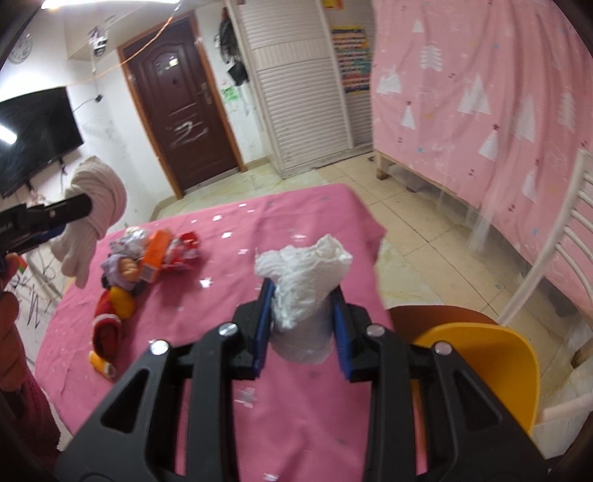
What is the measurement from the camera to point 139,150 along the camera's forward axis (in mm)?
1919

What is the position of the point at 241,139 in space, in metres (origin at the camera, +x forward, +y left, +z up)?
(2.303, 0.655, 1.038)

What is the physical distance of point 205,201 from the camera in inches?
84.17

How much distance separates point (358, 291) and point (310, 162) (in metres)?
2.003

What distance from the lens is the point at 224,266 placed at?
0.241 m

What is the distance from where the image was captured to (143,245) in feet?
0.859

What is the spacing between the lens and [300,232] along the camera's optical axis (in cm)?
25.4

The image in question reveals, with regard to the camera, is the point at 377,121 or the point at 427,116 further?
the point at 377,121

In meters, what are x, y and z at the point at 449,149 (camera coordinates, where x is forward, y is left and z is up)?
(0.942, -0.768, 0.437)

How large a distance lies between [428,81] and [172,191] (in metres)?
2.658

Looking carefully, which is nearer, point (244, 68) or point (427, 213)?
point (427, 213)

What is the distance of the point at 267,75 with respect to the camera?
1.486 m

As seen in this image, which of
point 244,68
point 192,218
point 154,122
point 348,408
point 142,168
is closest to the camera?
point 348,408

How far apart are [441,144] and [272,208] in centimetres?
112.8

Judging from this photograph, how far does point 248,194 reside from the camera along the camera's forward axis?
6.608 feet

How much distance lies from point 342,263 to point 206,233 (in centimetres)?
24.1

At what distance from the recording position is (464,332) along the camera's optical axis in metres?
0.220

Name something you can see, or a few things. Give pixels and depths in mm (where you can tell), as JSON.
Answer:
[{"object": "orange box", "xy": [158, 252], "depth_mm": 235}, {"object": "crumpled white tissue", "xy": [304, 274], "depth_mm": 107}, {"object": "red wrapper", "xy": [187, 245], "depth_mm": 250}, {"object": "red sock", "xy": [106, 326]}, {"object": "yellow chair", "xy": [482, 367]}]
